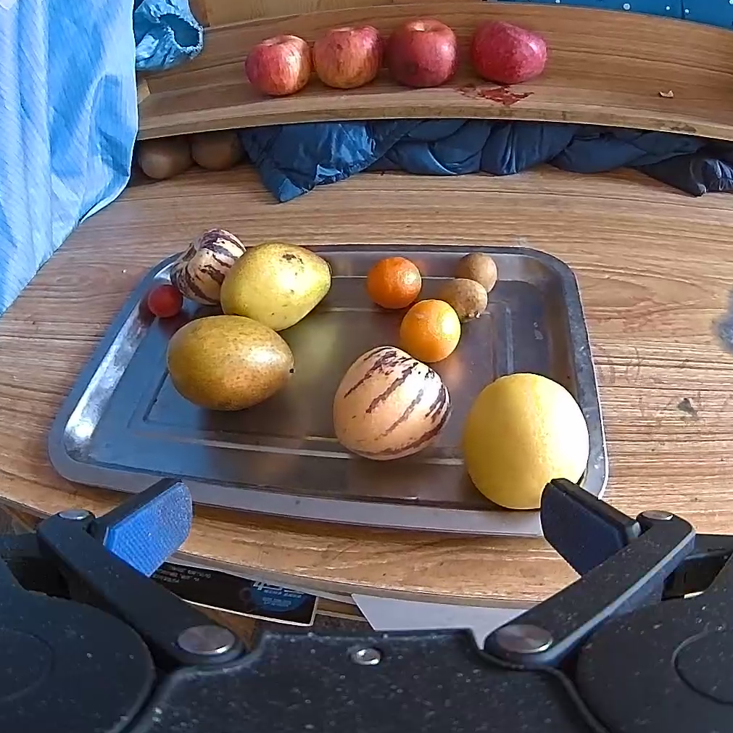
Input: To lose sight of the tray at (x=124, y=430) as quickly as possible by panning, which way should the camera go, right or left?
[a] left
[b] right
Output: b
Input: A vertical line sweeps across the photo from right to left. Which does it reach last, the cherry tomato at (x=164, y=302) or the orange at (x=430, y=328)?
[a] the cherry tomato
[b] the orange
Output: a
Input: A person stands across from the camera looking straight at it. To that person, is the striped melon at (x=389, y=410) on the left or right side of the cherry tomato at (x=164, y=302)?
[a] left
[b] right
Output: a
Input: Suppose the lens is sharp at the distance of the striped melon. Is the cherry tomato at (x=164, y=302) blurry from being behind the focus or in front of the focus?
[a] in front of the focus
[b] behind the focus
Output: b
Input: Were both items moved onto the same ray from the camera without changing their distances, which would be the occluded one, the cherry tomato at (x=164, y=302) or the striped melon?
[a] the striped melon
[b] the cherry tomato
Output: b
